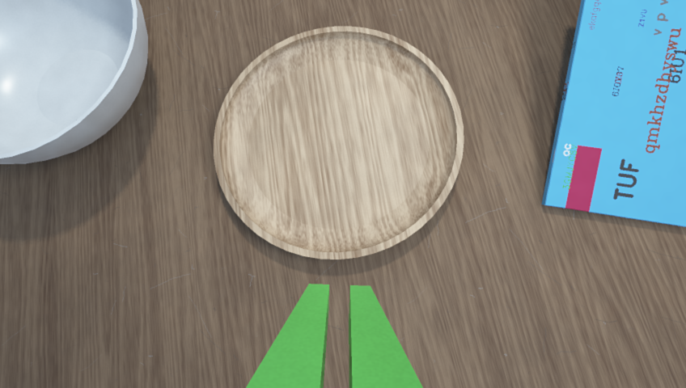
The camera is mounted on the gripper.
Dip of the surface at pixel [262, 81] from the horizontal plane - 21 degrees
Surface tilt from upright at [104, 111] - 11 degrees
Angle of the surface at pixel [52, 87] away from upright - 90 degrees
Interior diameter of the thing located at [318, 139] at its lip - 18 cm
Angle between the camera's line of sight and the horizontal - 74 degrees
